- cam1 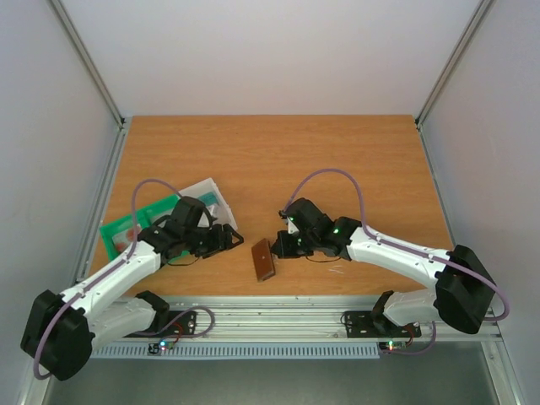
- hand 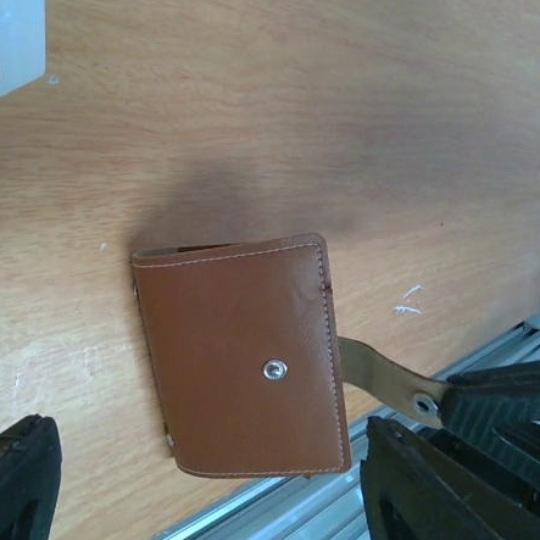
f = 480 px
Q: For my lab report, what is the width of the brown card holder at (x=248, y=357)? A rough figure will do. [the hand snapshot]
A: 8 centimeters wide.
